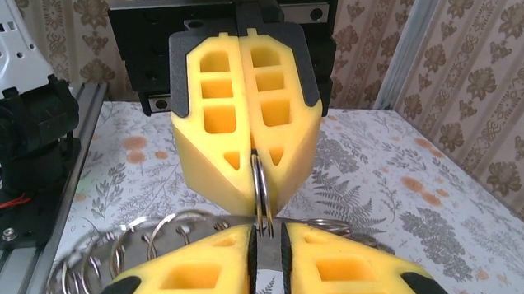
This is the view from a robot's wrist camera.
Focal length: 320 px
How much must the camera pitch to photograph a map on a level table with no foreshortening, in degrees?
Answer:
56
